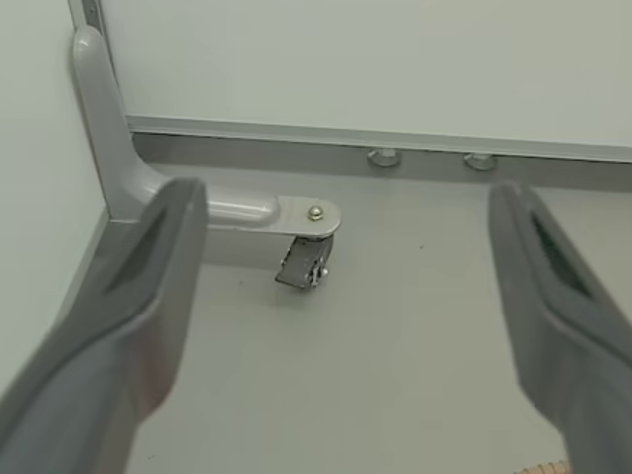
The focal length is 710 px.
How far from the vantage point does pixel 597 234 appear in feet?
2.422

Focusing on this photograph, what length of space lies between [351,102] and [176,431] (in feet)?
1.119

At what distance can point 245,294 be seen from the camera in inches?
26.58

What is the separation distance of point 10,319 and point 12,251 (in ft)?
0.151

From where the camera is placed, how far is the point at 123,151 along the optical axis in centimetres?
59.3

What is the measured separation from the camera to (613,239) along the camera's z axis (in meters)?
0.733

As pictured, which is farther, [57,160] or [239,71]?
[239,71]

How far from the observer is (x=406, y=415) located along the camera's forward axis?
0.595m

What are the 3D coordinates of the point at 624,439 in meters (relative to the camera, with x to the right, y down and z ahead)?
(0.032, 0.021, 0.074)

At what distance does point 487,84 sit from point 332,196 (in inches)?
8.09

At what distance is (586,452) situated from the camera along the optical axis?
0.262 ft

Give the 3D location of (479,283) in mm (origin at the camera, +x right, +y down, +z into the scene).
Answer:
(159, 43, 687)

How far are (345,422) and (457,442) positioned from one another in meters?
0.090

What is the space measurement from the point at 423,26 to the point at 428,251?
22.4cm

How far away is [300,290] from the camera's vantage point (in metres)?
0.678

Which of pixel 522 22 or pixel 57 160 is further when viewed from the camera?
pixel 522 22

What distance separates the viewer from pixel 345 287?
0.683 m

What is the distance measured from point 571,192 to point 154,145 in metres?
0.476

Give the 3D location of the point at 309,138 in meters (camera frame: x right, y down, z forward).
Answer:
(-0.005, -0.104, 0.730)

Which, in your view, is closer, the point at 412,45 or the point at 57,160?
the point at 57,160

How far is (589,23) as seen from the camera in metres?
0.616
